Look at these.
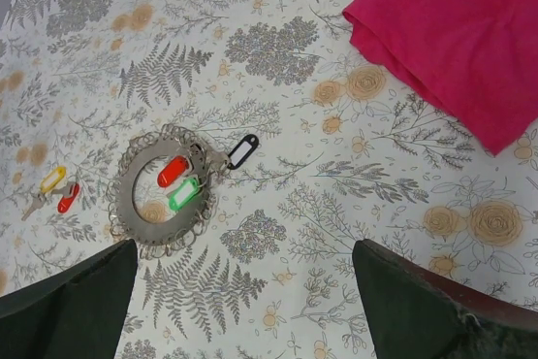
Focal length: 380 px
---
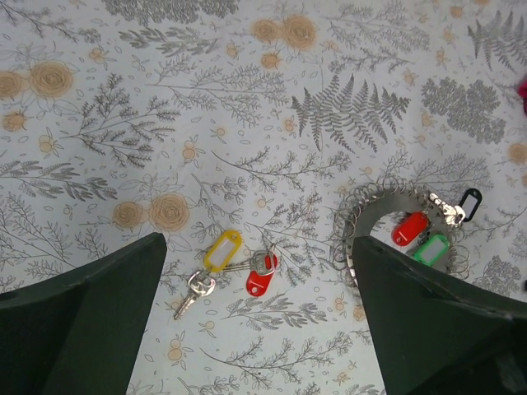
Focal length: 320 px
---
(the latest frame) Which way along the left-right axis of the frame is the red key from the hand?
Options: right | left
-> right
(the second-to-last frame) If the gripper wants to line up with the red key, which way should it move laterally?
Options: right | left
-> left
